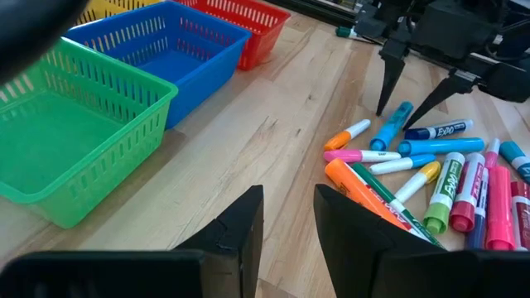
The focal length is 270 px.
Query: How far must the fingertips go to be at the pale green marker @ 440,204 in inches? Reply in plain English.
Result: The pale green marker @ 440,204 is 7.2 in away.
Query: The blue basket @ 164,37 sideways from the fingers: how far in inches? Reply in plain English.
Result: 5.3 in left.
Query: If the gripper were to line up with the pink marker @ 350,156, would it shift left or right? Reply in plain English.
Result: I'd say right.
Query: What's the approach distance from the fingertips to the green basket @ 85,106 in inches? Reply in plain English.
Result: Approximately 5.2 in.
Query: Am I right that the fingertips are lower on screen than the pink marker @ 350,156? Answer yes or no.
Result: Yes.
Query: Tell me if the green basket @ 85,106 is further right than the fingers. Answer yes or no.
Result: no
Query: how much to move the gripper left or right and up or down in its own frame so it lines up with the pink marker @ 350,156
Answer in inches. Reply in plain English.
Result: Move the gripper 2.7 in right and 1.4 in down.
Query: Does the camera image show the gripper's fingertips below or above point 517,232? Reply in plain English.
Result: The gripper's fingertips appear above point 517,232 in the camera image.
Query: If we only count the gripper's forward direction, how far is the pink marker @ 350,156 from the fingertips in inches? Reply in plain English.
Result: The pink marker @ 350,156: 5.6 in.
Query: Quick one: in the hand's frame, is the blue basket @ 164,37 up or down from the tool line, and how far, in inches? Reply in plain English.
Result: Move the gripper 3.0 in up.
